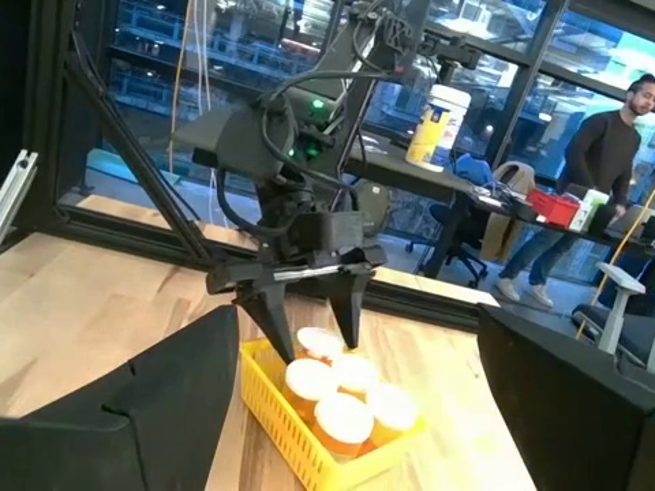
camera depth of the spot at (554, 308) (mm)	3358
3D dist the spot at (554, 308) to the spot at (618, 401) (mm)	3734
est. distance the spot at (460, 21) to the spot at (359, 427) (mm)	3554
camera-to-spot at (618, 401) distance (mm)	62
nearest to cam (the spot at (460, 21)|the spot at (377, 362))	spot at (377, 362)
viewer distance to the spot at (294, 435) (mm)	338
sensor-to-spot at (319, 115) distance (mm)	422
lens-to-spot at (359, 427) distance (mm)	328
